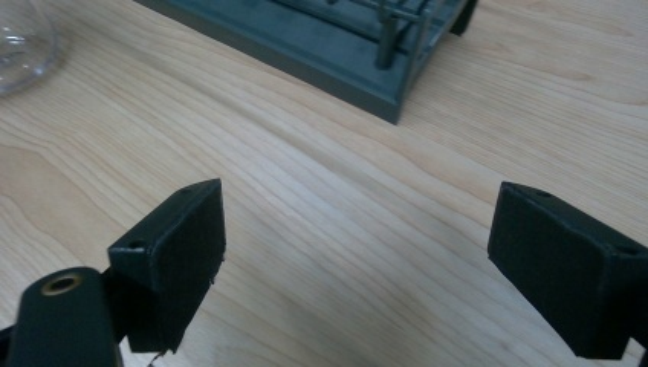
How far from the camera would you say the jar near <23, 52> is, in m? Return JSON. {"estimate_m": 0.179}
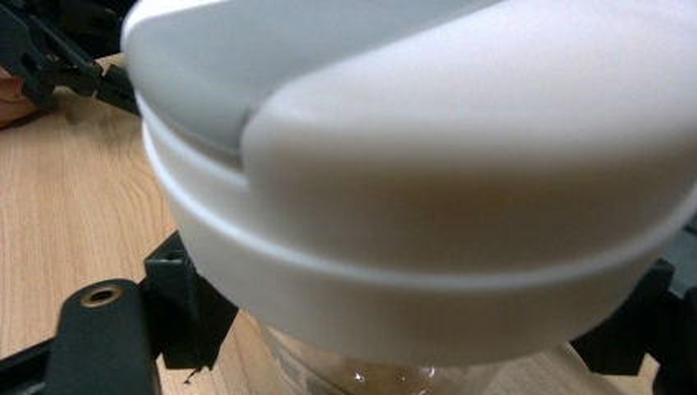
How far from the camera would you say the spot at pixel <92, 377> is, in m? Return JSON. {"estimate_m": 0.049}
